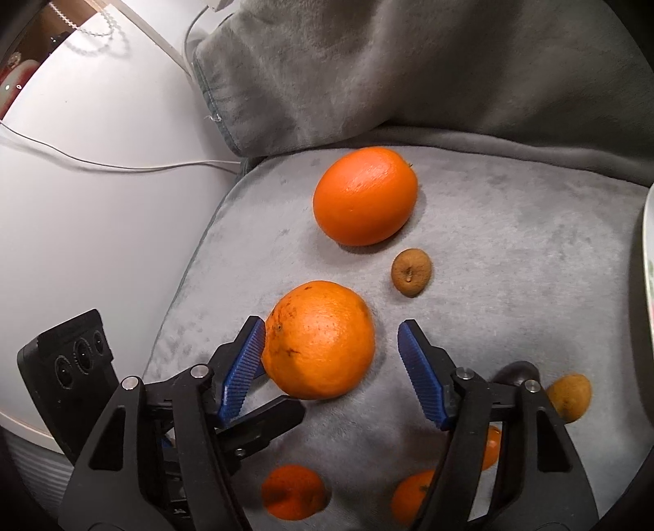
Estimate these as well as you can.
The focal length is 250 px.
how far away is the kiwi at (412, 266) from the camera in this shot Roughly 13.9 centimetres from the viewpoint.
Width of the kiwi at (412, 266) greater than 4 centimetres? Nope.
